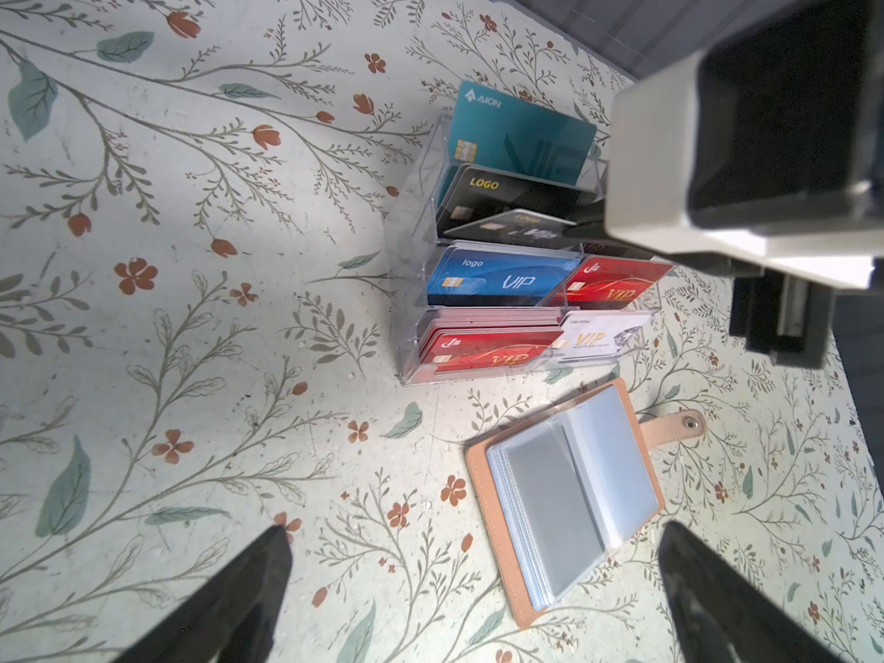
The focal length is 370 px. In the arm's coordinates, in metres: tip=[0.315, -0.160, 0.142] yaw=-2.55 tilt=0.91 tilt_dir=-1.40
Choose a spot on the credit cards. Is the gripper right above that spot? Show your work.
Credit cards: pixel (501, 281)
Where the gripper would land: (356, 508)
Gap right in the picture ≈ 0.062 m
Gap up in the picture ≈ 0.117 m
Picture right, in the arm's axes = (cos(yaw), sin(yaw)) = (cos(-2.55), sin(-2.55)) = (-0.830, -0.558)
Picture up, in the arm's axes = (-sin(yaw), cos(yaw)) = (0.558, -0.830)
Move = gap right × picture right + gap up × picture up = 0.062 × (-0.830, -0.558) + 0.117 × (0.558, -0.830) = (0.014, -0.132) m
Target = tip + move = (0.315, -0.160) + (0.014, -0.132) = (0.329, -0.292) m
Distance to move = √(0.014² + (-0.132)²) = 0.133 m
Lined up (within 0.02 m)? 0.133 ≥ 0.02, so no
